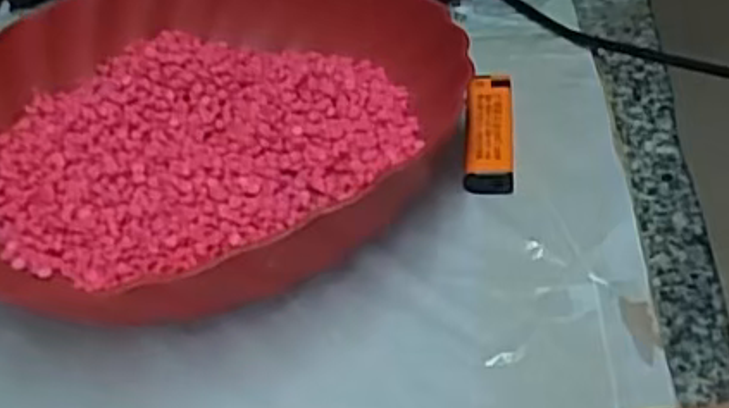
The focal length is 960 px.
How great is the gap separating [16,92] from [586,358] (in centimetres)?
32.2

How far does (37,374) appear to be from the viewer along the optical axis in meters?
0.39

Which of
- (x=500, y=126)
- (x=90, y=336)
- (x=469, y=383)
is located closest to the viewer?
(x=469, y=383)

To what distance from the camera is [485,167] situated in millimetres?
435

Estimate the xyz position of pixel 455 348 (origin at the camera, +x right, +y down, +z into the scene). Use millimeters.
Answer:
(36, 56, 373)

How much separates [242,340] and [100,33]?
0.748 ft

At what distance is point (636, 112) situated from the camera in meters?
0.49

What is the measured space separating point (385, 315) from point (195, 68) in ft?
0.68

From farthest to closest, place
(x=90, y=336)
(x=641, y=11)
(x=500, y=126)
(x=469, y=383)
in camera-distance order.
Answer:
(x=641, y=11), (x=500, y=126), (x=90, y=336), (x=469, y=383)

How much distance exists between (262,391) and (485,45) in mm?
260

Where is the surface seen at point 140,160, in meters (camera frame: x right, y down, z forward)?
(-0.105, -0.021, 0.475)

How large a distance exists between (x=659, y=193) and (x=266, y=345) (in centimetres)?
19.2

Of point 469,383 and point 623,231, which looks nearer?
point 469,383

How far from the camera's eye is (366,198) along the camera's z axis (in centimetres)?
36.9

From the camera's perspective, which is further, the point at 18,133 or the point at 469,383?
the point at 18,133

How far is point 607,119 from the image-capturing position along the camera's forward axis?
0.48m

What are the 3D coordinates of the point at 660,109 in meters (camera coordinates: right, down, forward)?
(0.155, -0.049, 0.488)

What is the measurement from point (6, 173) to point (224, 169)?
0.10m

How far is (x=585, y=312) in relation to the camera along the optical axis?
38.0cm

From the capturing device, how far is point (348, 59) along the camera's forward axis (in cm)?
51.5

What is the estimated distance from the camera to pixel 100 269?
0.43 metres

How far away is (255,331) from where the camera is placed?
0.40 m
